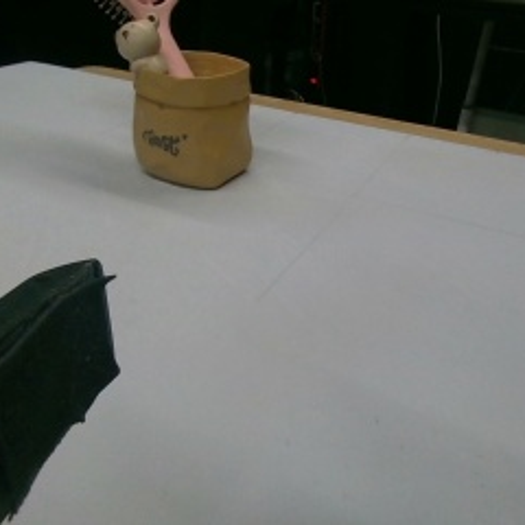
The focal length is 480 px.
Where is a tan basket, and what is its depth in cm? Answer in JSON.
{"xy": [193, 141], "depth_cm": 31.0}
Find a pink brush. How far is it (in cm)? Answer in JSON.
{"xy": [169, 51], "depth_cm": 31.5}
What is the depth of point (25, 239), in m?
0.270
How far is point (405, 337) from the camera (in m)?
0.216
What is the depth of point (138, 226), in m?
0.288
